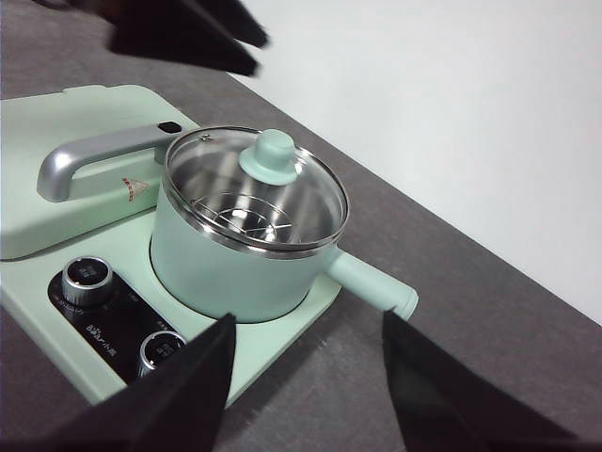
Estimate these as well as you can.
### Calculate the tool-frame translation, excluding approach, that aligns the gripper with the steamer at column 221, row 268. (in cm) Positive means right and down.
-6.4, 7.0

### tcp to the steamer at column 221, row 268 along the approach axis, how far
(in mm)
172

